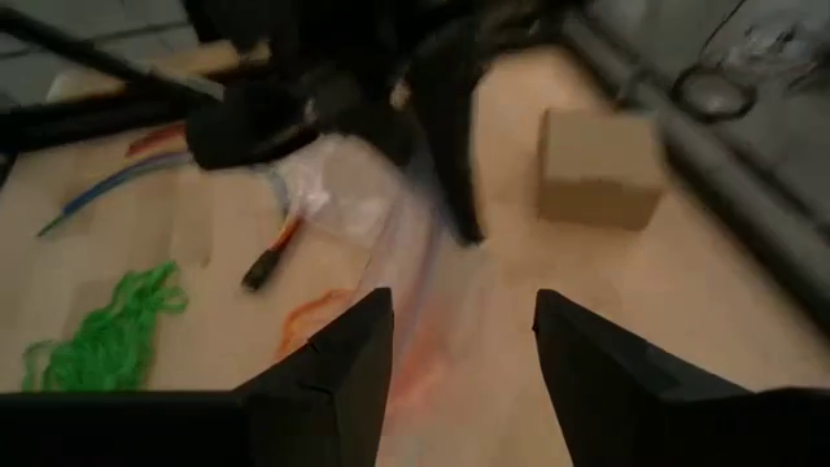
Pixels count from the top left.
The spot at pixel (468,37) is 244 mm above the table.
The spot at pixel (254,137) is 209 mm above the table.
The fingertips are 225 mm off the table.
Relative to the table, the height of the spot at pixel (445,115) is 221 mm.
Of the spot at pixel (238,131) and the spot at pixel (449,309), the spot at pixel (238,131) is higher.
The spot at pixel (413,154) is 203 mm above the table.
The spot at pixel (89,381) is 23 mm above the table.
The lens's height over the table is 323 mm.
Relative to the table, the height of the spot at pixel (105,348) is 23 mm.
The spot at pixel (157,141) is 0 mm above the table.
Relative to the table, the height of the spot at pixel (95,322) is 23 mm.
